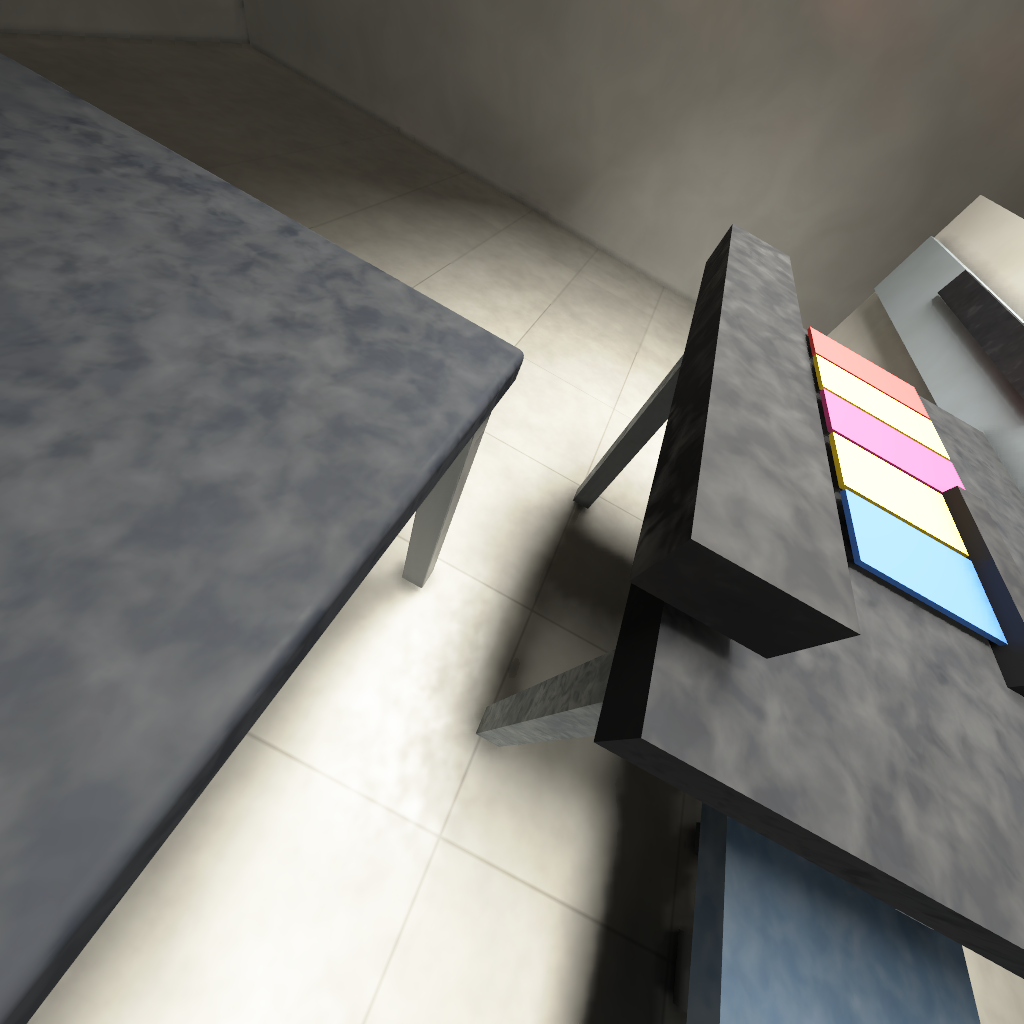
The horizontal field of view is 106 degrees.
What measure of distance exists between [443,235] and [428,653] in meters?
2.459

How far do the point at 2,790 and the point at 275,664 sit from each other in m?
0.131

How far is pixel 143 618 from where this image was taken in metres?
0.264

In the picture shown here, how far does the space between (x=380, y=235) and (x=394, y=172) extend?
35.63 inches

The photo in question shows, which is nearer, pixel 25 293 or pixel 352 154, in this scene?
pixel 25 293

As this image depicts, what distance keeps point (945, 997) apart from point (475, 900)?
787mm

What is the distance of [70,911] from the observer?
19.4 centimetres

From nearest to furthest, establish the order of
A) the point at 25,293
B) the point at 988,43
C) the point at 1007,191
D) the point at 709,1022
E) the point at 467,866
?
the point at 25,293
the point at 709,1022
the point at 467,866
the point at 988,43
the point at 1007,191

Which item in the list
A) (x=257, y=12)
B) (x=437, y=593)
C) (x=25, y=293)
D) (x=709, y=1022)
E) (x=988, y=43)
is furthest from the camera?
(x=257, y=12)

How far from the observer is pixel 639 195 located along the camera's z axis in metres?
2.714

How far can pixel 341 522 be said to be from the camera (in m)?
0.344

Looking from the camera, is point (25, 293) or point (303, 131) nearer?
point (25, 293)

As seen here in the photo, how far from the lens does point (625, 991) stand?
83.2 cm

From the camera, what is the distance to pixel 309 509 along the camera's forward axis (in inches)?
13.43

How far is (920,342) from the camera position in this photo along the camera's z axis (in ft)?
4.375

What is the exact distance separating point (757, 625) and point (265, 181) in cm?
296.3

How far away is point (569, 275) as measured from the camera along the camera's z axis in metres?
2.613

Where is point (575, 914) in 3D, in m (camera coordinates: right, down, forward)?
(0.144, 0.915, 0.873)

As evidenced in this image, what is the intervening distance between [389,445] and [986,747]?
0.723 metres

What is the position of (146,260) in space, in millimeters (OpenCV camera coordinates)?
(-413, -284, 434)

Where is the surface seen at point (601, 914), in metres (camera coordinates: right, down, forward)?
(0.207, 0.930, 0.888)

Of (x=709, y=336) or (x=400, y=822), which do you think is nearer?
(x=709, y=336)

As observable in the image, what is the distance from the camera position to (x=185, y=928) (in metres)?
0.694
